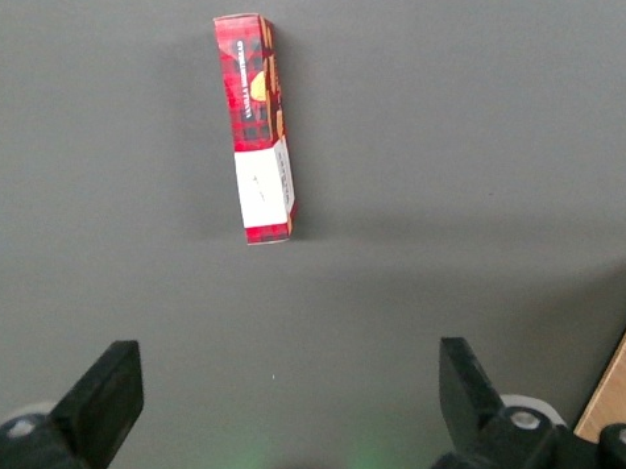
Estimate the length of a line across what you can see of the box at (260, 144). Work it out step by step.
Real size: about 21.0 cm
Edge pixels: (240, 14), (275, 241)
Apparent size = sqrt((275 - 240)^2 + (241 - 14)^2) = 230 px
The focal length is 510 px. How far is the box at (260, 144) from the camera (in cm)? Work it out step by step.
Distance from the camera = focal length * real size / apparent size = 510 * 21.0 / 230 = 46.6 cm
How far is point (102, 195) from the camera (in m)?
0.583
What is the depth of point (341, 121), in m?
0.569
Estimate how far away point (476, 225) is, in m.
0.595
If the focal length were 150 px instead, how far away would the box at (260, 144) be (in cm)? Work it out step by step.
Distance from the camera = focal length * real size / apparent size = 150 * 21.0 / 230 = 13.7 cm
